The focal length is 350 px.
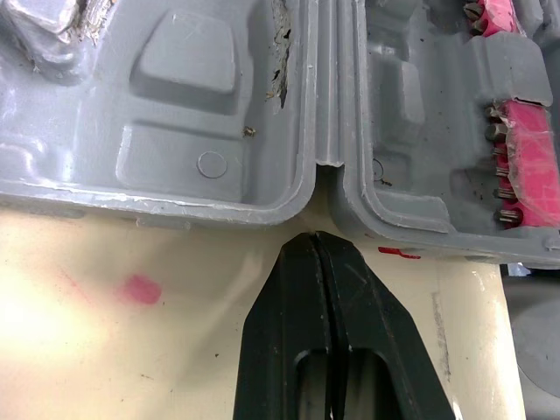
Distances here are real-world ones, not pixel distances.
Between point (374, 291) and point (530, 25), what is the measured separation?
0.452 ft

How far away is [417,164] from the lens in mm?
119

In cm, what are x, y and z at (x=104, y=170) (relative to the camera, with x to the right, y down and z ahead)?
(-4.7, -1.1, 8.7)

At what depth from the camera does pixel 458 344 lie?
11.3 cm

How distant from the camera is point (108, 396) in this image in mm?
80

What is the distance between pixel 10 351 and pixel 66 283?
0.018m

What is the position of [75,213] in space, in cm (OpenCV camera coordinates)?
(-5.2, 0.1, 8.2)

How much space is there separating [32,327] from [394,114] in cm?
11.8

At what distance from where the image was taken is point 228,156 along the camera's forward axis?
96 mm

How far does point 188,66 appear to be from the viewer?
97 mm

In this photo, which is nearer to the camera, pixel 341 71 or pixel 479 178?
pixel 341 71

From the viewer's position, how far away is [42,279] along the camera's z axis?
0.081 meters

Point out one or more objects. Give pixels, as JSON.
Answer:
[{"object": "hinge notch", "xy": [319, 166]}]

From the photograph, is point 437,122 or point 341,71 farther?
point 437,122

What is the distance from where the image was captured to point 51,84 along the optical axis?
88mm

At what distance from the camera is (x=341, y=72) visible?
0.306 feet

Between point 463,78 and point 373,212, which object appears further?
point 463,78

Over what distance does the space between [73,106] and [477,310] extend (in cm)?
13.9
